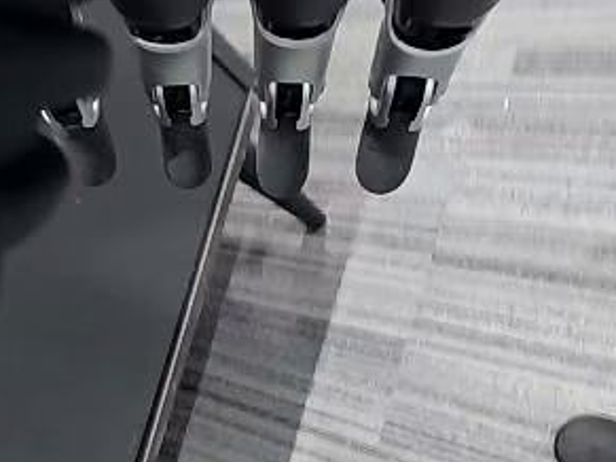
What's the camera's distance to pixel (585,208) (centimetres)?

Depth: 63.4 cm.

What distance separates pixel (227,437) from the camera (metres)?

The depth is 0.727 m.

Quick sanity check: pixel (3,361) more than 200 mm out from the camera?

Yes.

